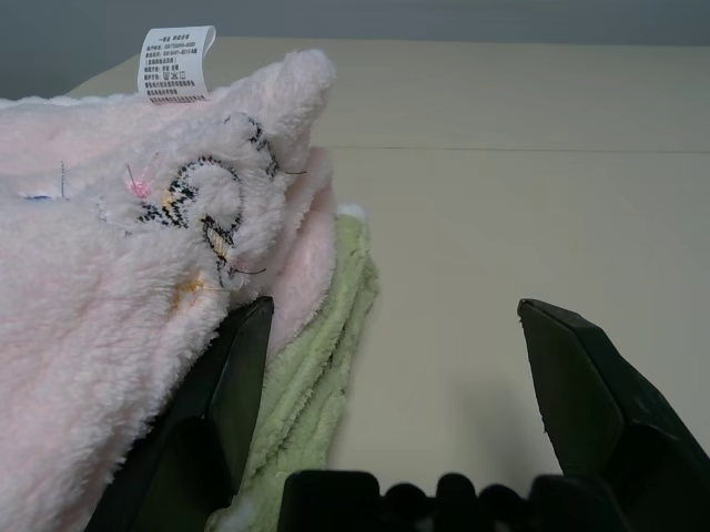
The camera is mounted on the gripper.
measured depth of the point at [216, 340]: 90 mm
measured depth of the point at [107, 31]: 779 mm
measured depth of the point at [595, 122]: 410 mm
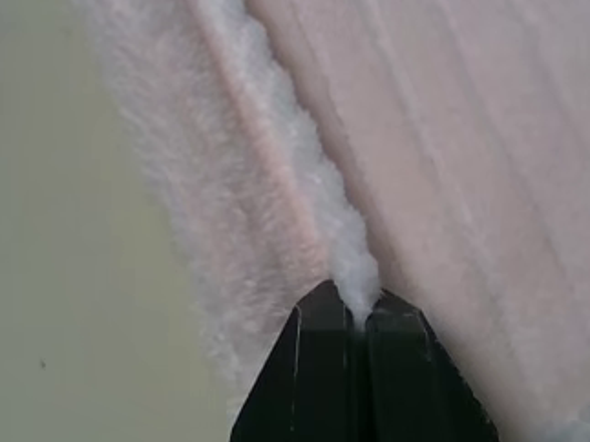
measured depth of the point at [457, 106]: 136 mm
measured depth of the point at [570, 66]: 133 mm
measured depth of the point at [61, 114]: 164 mm
